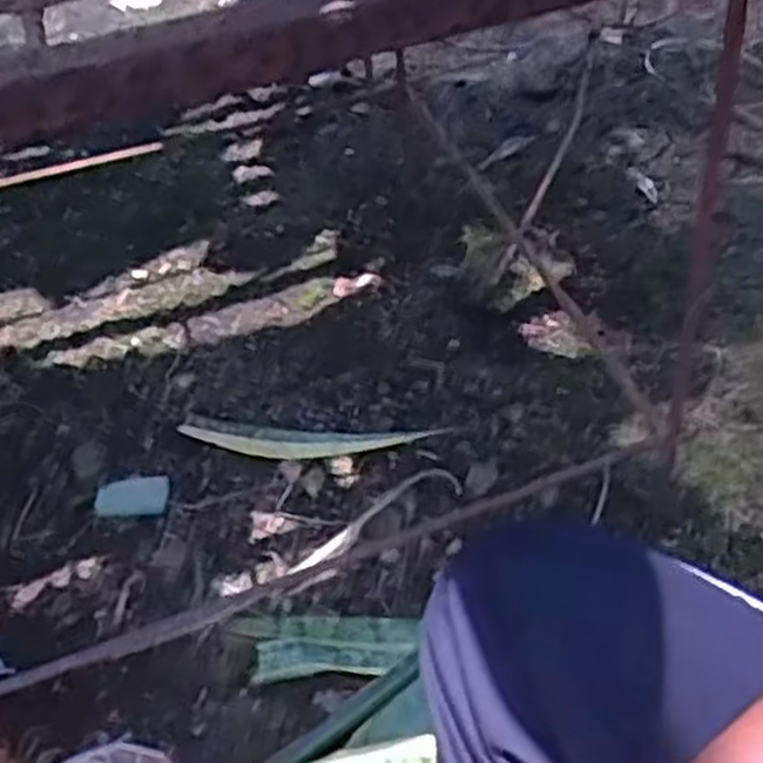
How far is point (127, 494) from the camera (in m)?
0.751
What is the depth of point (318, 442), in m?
0.784
